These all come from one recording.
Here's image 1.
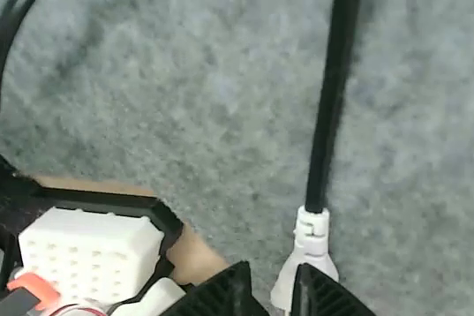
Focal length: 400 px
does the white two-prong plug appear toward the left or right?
right
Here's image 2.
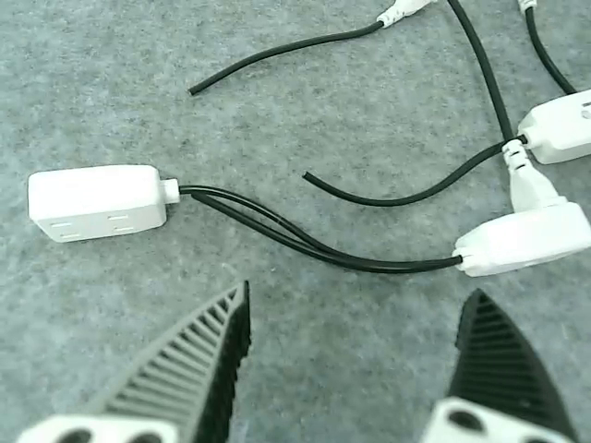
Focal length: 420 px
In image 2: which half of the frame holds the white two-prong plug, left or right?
right
